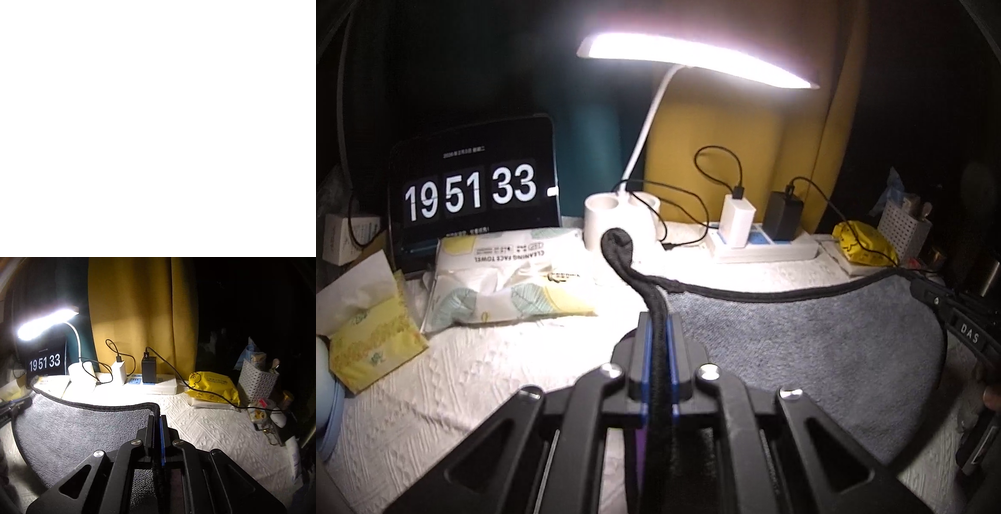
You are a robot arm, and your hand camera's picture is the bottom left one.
- depth at the perforated basket @ x=257, y=382 (cm): 23.9
- depth at the yellow wipes pack @ x=213, y=387 (cm): 26.1
- depth at pixel x=187, y=373 (cm): 38.2
- depth at pixel x=232, y=436 (cm): 21.2
- depth at pixel x=191, y=395 (cm): 27.5
- depth at pixel x=139, y=398 (cm): 32.4
- depth to pixel x=161, y=369 (cm): 38.5
- deeper of pixel x=196, y=417 and pixel x=242, y=453: pixel x=196, y=417
